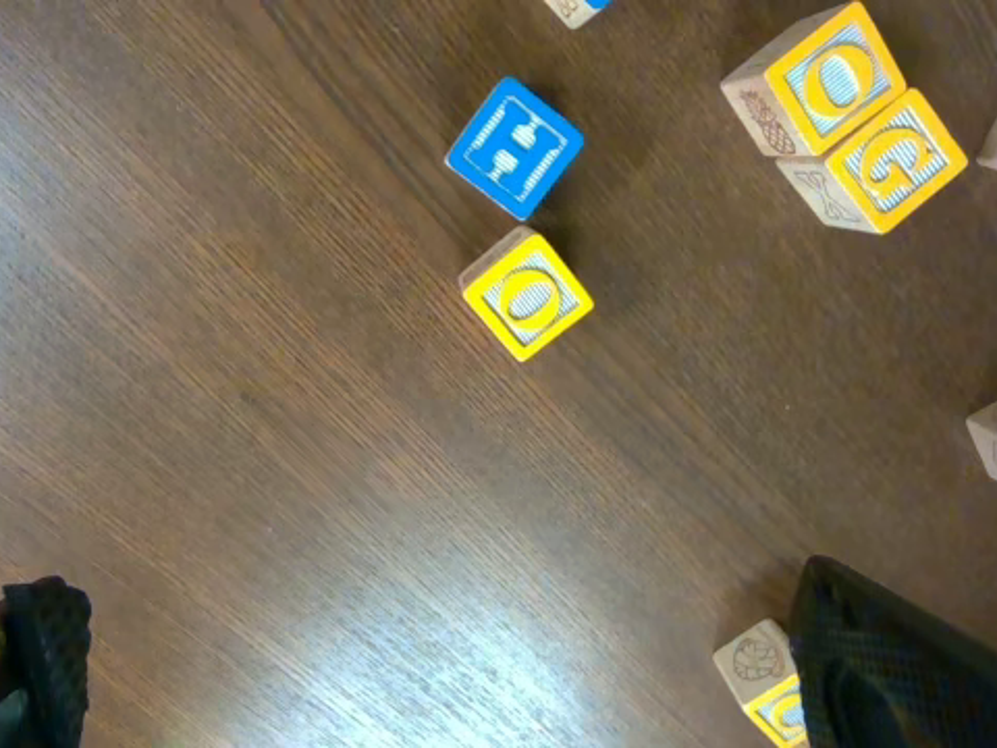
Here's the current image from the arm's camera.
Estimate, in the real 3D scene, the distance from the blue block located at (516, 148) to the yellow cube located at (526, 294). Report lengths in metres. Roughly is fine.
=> ~0.04 metres
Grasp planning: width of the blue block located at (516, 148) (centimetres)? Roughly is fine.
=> ~3 centimetres
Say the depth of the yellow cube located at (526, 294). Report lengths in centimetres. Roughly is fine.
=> ~21 centimetres
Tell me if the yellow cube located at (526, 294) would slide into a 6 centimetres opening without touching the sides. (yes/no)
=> Yes
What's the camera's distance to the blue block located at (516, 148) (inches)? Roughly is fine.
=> ~8 inches
